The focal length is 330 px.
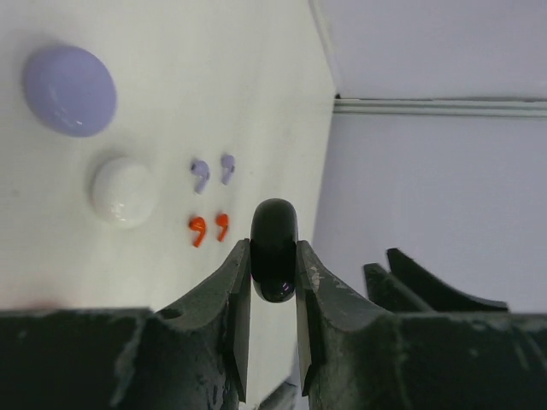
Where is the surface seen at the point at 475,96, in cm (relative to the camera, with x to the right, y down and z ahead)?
(45.8, -25.0, 76.8)

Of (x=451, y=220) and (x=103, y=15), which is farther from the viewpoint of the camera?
(x=451, y=220)

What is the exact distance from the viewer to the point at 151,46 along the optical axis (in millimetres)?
250

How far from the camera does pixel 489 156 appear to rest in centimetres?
76.0

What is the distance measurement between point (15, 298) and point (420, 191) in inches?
30.97

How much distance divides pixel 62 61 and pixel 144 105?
81mm

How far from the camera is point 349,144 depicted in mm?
879

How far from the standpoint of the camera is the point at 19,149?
0.565 feet

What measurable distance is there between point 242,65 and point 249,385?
1.557 feet

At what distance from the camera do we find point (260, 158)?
18.17 inches

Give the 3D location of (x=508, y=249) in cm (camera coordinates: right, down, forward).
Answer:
(49.6, 9.9, 71.1)

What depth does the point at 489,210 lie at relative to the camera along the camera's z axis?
738 millimetres

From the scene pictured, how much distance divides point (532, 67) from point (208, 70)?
0.65 meters

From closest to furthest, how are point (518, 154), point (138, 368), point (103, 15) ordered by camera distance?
point (138, 368), point (103, 15), point (518, 154)

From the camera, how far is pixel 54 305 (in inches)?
7.90

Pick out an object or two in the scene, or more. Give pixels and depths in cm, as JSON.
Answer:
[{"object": "black round charging case", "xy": [273, 243], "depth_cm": 14.2}]

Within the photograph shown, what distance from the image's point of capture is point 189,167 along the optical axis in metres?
0.31

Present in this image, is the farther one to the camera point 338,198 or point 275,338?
point 338,198
